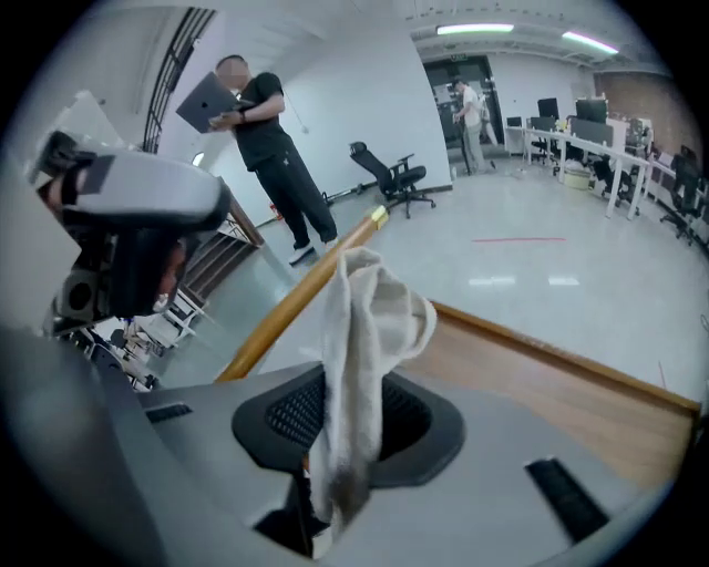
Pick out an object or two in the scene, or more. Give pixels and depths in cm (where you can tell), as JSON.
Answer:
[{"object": "person", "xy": [261, 122]}, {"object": "office chair", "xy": [394, 176], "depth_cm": 168.3}]

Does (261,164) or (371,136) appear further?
(371,136)

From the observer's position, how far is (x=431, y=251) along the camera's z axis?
136.6cm

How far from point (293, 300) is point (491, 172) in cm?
388.6

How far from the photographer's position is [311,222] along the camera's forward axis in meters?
1.196

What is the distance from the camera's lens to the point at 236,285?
1.787 meters

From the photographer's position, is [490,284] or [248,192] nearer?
[490,284]

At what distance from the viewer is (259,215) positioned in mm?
3497

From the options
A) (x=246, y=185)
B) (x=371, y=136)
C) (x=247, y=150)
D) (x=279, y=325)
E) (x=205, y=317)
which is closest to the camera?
(x=279, y=325)

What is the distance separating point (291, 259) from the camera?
57.23 inches

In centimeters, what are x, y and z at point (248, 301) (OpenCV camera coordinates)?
(-96.7, 17.1, 136.8)

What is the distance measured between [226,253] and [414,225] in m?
2.808

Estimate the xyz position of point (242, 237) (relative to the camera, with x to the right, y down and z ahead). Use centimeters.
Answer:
(-196.0, -78.8, 253.1)

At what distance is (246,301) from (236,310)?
12.7 cm

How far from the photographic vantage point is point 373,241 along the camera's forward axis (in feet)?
5.980

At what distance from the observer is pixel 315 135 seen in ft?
7.026

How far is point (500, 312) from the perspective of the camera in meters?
0.779

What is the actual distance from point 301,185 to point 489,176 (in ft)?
10.187
